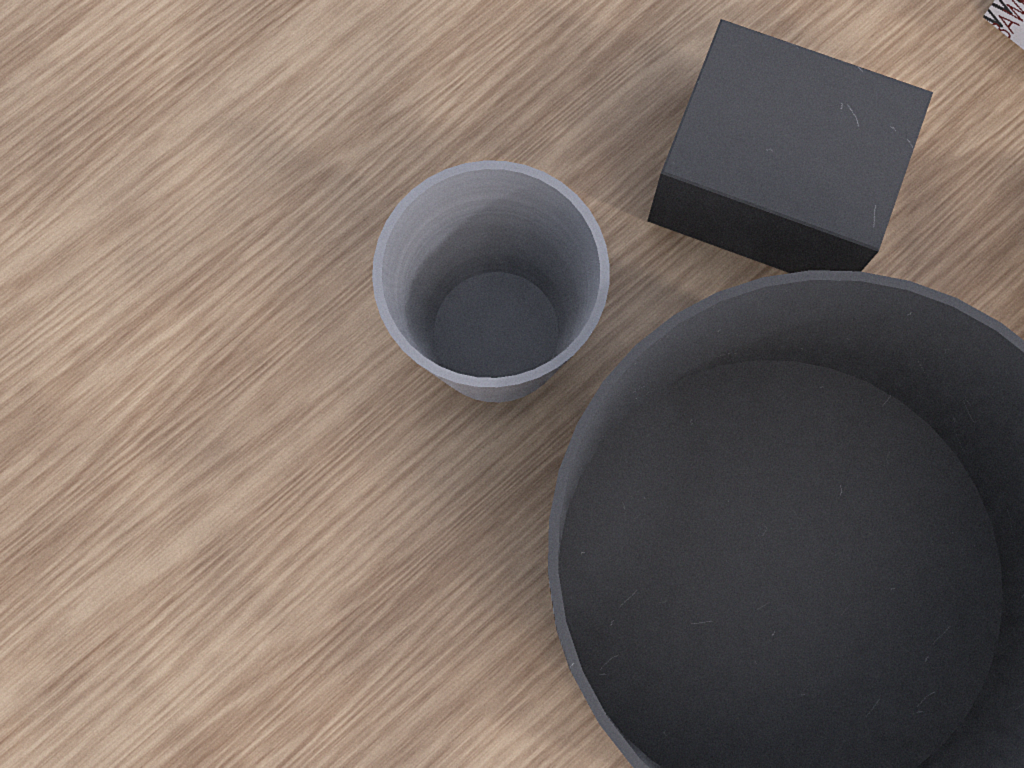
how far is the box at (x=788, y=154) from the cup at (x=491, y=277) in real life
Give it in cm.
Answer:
Looks like 11.8 cm.
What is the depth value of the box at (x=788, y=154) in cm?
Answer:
Around 42.3 cm.
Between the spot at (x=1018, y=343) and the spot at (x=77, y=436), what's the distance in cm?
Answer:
Around 32.8 cm.
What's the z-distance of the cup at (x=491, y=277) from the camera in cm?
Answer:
I'd estimate 46.2 cm.
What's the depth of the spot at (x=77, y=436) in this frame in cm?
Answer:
45.4 cm or so.
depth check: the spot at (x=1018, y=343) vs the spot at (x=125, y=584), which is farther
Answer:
It would be the spot at (x=125, y=584).
